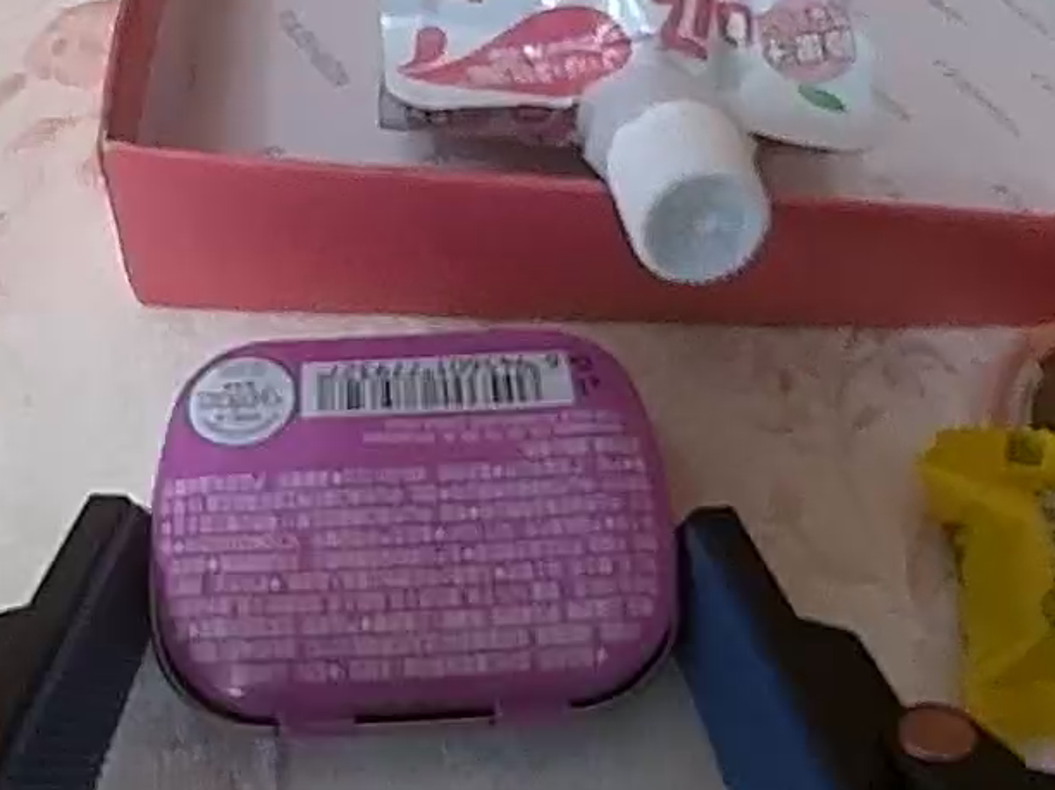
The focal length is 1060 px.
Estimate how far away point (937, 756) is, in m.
0.070
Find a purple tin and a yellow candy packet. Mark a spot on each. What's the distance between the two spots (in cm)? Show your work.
Purple tin: pixel (405, 522), depth ≈ 11.0 cm
Yellow candy packet: pixel (1016, 506), depth ≈ 11.5 cm
Difference in the image plane ≈ 7.7 cm
Depth difference = 11.5 - 11.0 = 0.5 cm
Distance = √(difference in the image plane² + depth difference²) = √(7.7² + 0.5²) = 7.7 cm
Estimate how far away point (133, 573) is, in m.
0.108
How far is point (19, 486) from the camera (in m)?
0.131
